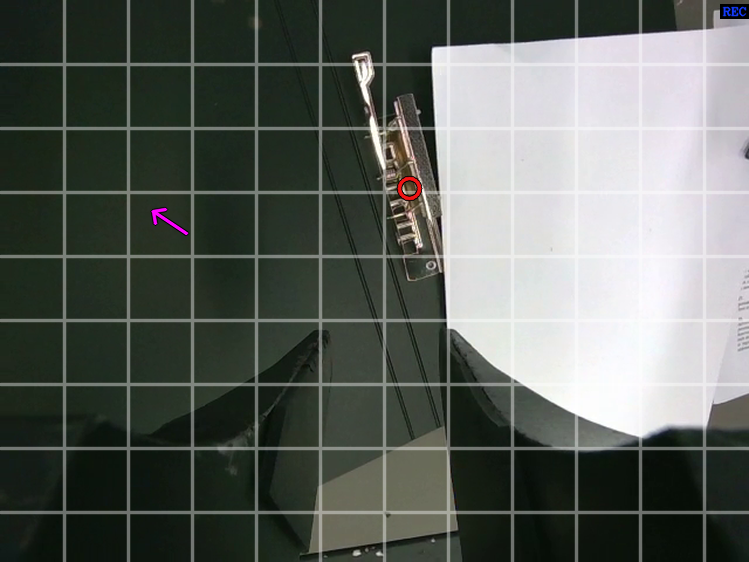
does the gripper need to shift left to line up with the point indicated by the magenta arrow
Yes
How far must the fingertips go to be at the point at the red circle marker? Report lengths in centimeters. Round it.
14
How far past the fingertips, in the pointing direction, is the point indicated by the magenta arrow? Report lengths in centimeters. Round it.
10
